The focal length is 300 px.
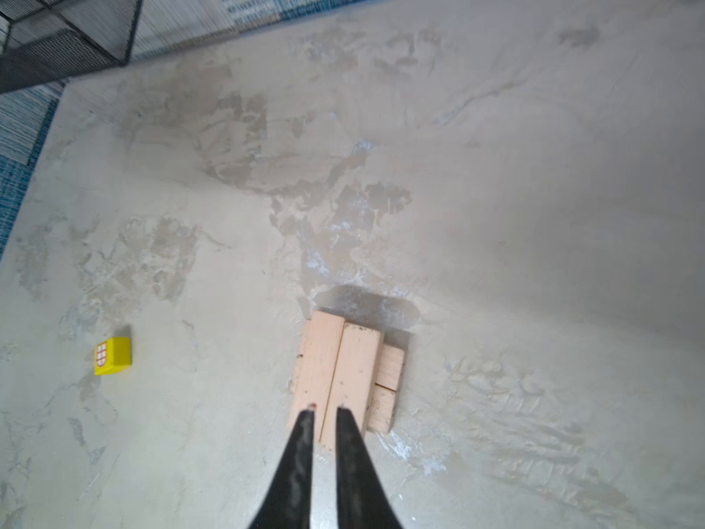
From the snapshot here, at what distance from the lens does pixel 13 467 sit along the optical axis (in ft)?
1.040

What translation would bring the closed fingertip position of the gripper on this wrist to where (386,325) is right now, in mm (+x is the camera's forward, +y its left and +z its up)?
(126, -34, 7)

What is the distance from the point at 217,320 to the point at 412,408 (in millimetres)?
182

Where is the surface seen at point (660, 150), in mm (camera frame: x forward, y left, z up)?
(194, -180, 63)

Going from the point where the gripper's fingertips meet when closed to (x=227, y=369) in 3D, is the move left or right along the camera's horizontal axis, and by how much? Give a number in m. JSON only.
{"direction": "left", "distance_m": 0.100}

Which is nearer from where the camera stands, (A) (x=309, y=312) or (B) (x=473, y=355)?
(B) (x=473, y=355)

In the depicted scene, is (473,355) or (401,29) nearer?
(473,355)

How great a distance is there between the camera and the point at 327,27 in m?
0.301

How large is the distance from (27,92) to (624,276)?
0.867 m

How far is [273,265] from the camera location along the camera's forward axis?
26.2 cm

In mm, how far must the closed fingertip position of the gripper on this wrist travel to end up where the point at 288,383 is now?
151

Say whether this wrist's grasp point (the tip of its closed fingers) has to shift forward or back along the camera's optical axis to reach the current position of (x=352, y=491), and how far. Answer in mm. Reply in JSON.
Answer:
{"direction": "back", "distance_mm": 30}

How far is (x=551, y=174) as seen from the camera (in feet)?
0.684

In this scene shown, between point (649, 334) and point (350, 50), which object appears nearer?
point (649, 334)

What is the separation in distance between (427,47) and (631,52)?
0.134 m

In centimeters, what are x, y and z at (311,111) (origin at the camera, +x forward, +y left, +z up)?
(28.5, 4.1, 13.8)

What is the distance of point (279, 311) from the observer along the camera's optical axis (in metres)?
0.250

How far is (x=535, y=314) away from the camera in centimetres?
19.5

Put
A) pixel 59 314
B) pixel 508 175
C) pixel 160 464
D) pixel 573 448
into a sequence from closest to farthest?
pixel 573 448, pixel 508 175, pixel 160 464, pixel 59 314

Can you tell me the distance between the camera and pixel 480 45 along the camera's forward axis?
0.244 metres

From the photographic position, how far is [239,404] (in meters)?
0.244

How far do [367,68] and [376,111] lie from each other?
4.6 cm

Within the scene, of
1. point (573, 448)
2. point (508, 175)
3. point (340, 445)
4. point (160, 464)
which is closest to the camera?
point (340, 445)

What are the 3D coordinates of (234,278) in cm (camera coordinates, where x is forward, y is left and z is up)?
(27.2, 11.2, -1.2)

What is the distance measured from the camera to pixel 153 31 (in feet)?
1.274

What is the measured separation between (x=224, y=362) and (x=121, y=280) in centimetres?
18.0
